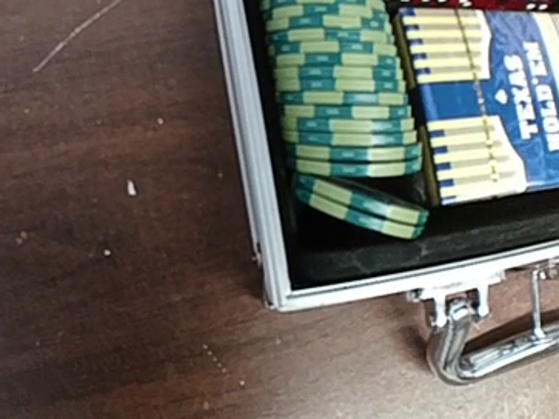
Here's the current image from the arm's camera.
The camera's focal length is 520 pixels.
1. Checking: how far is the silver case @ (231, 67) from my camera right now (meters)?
approximately 0.143m
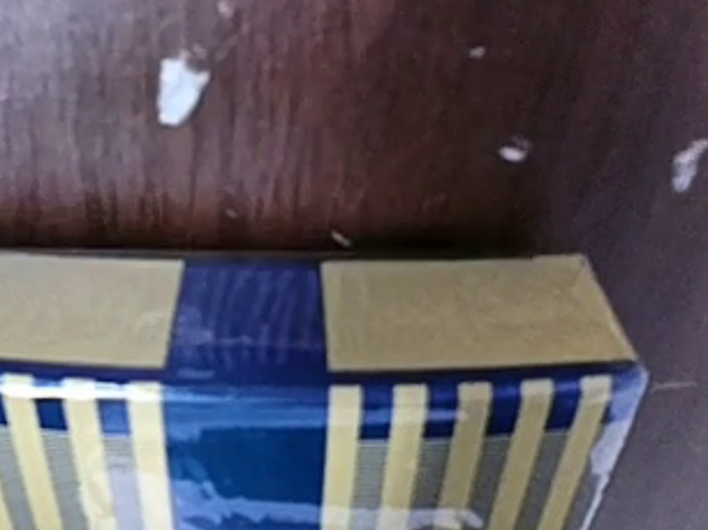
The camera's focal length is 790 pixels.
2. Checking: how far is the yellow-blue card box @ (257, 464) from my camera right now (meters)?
approximately 0.062m
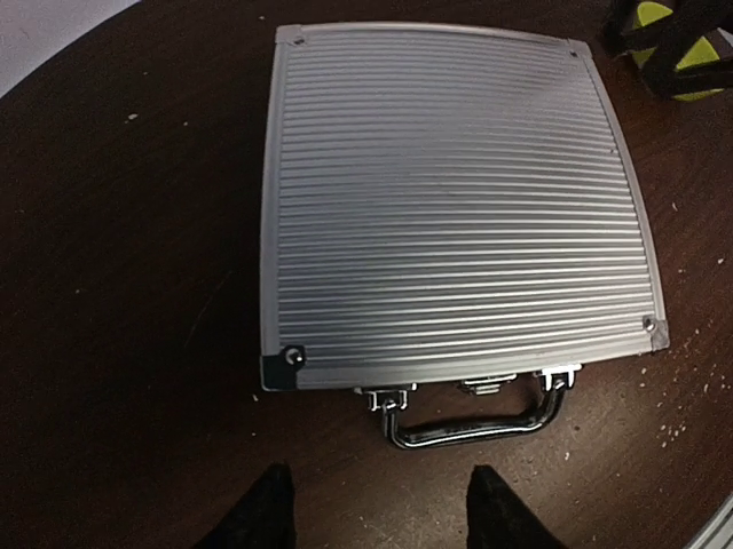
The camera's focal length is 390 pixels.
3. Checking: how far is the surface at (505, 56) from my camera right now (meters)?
approximately 0.192m
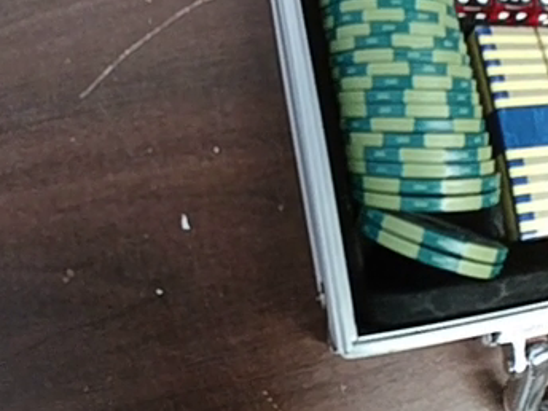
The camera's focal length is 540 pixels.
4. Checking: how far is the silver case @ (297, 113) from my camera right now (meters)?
approximately 0.141m
